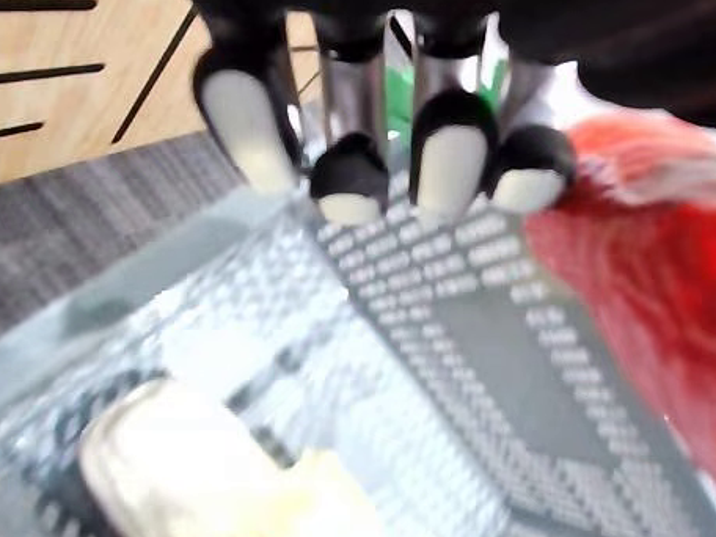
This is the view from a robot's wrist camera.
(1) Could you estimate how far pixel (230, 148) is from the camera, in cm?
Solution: 9.8 cm.
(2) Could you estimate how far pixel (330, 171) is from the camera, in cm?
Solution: 11.2 cm.
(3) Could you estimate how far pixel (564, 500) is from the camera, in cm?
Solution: 30.4 cm.
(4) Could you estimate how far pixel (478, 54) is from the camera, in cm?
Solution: 9.1 cm.
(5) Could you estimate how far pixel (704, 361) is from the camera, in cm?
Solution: 5.9 cm.
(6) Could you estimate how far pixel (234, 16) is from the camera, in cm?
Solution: 7.6 cm.
